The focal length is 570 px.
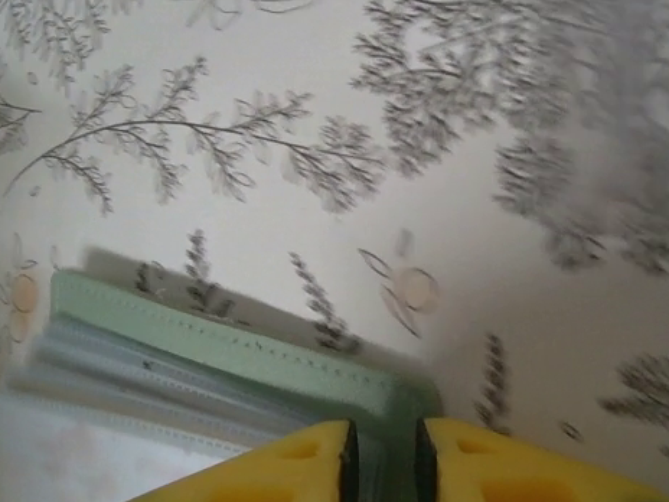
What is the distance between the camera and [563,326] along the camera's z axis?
0.086 m

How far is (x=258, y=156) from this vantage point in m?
0.121

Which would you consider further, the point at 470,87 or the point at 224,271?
the point at 224,271

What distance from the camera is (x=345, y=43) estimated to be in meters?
0.109

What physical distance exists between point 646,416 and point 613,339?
1.2 cm

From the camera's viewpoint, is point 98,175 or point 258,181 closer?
point 258,181

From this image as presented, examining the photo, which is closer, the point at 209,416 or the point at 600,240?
the point at 600,240

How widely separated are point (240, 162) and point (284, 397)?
0.051 metres

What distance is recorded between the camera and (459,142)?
0.096 meters

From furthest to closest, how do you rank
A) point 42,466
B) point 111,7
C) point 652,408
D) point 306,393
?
point 111,7, point 42,466, point 306,393, point 652,408

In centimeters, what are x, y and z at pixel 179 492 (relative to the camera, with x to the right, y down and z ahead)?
(-1.8, 2.9, 7.0)

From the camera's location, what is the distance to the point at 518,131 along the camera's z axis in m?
0.090

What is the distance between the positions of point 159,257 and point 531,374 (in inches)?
3.54

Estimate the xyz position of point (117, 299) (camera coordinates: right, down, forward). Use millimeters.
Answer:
(-49, 11, 134)

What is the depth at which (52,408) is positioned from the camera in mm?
128

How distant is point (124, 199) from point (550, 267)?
0.347 feet

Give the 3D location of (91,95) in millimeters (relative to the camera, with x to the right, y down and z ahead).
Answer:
(-65, -42, 155)

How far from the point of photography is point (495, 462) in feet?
0.239

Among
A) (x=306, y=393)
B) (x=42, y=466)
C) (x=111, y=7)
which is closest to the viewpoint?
(x=306, y=393)

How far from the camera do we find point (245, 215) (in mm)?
123

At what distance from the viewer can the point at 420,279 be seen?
0.099m

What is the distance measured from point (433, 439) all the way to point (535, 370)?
2.1 centimetres
